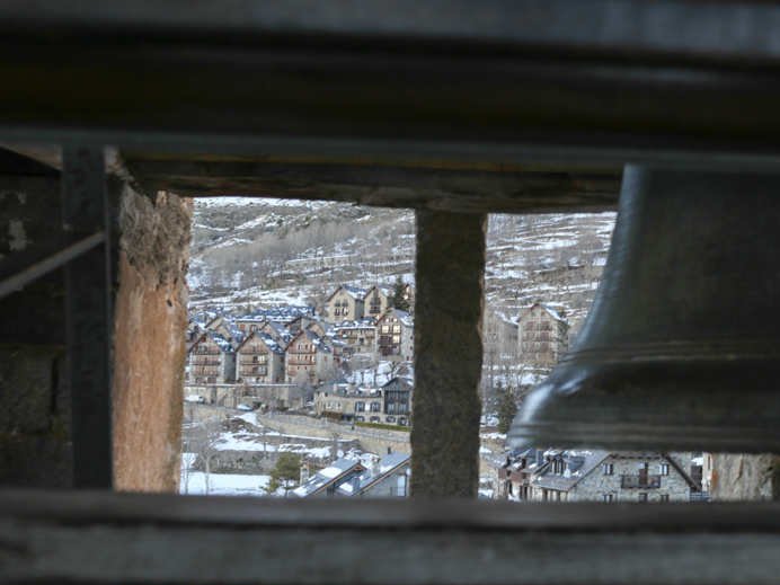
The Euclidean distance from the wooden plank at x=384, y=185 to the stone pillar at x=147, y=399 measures 2.8ft.
